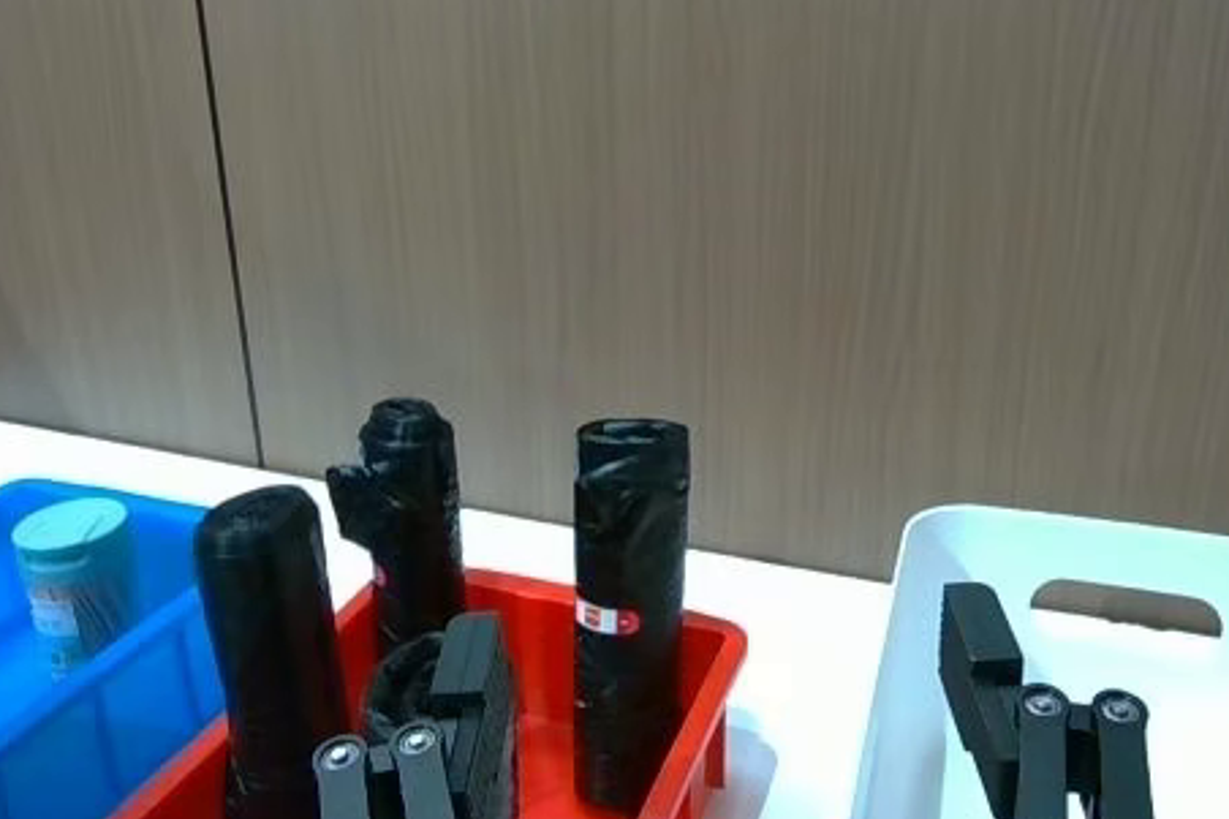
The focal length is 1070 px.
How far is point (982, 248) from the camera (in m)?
0.549
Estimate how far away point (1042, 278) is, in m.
0.543
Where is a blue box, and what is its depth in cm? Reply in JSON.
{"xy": [66, 744], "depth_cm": 41.4}
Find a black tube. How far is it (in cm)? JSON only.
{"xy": [634, 463], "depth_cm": 41.2}
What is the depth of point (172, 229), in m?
0.702
